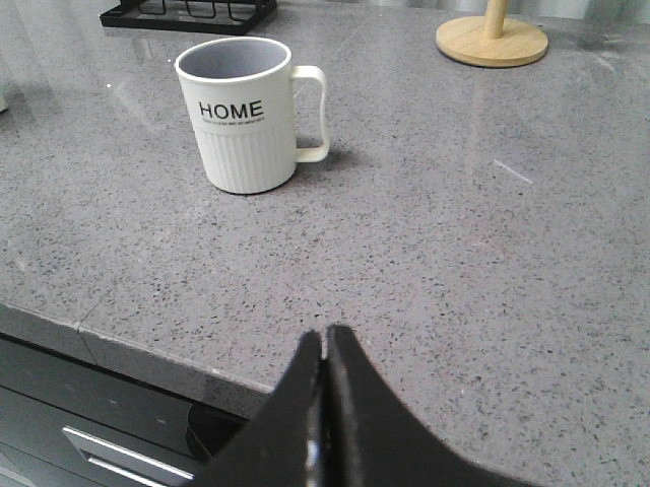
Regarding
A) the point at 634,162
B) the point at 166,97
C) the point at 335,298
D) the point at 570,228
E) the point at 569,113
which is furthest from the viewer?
the point at 166,97

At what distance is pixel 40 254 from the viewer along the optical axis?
0.351 m

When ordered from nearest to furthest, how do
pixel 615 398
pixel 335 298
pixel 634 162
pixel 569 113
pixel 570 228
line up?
pixel 615 398 → pixel 335 298 → pixel 570 228 → pixel 634 162 → pixel 569 113

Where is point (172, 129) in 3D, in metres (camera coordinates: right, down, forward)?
(-0.143, -0.098, 0.478)

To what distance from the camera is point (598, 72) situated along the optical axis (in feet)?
1.749

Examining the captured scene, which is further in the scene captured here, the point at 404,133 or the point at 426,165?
the point at 404,133

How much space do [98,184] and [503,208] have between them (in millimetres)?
321

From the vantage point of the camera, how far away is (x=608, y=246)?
1.091 feet

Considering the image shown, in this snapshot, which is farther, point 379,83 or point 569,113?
point 379,83

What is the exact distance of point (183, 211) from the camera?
15.01 inches

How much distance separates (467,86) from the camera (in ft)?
1.708

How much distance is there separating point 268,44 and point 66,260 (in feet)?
0.698

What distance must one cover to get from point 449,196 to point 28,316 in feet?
0.977

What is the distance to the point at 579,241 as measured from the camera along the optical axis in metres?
0.337

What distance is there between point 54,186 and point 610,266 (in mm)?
417

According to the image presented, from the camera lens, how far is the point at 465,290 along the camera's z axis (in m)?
0.308

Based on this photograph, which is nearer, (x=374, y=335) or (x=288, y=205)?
(x=374, y=335)

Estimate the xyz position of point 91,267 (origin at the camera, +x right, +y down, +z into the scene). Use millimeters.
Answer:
(-155, 24, 339)

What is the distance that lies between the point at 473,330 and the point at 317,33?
494 millimetres

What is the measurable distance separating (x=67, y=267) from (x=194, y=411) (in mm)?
129

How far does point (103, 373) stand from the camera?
0.344 meters

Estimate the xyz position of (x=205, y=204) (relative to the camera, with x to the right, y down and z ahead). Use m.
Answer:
(-0.090, -0.021, 0.387)

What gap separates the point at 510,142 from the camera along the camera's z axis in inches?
17.13
